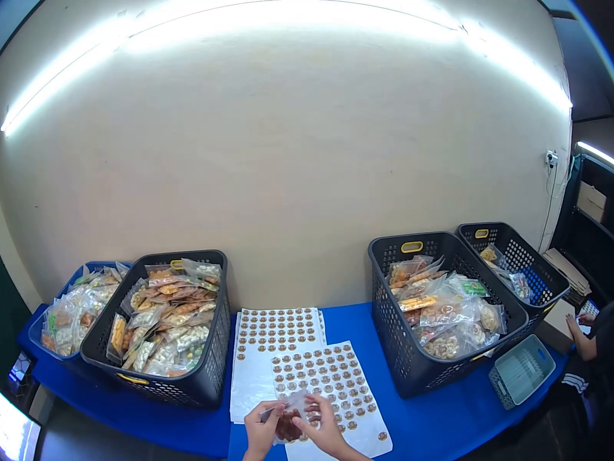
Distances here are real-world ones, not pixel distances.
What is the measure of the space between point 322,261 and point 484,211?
0.81 m

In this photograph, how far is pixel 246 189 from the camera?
0.78 m

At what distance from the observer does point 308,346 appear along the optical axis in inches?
32.60

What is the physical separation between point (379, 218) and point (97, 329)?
1.08 m

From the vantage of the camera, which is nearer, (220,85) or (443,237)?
(220,85)

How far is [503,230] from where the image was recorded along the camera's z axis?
93.5 centimetres

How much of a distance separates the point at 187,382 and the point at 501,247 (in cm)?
145.8

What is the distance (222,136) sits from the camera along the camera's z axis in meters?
0.69

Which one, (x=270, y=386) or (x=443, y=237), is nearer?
(x=270, y=386)

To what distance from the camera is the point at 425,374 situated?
1.639 feet

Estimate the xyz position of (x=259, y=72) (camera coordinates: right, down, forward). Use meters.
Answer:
(-0.139, -0.502, 0.615)

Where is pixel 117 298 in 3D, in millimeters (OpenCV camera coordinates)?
(-687, 249, 627)

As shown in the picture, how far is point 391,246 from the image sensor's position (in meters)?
0.90

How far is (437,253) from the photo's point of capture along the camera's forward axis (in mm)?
924

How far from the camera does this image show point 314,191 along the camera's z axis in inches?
31.11

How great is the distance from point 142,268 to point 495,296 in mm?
1364

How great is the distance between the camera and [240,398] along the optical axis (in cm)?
60.9

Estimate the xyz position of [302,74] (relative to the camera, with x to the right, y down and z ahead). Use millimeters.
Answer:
(-5, -490, 621)

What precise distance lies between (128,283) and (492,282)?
137.9cm

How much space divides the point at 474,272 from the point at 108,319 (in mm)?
1375
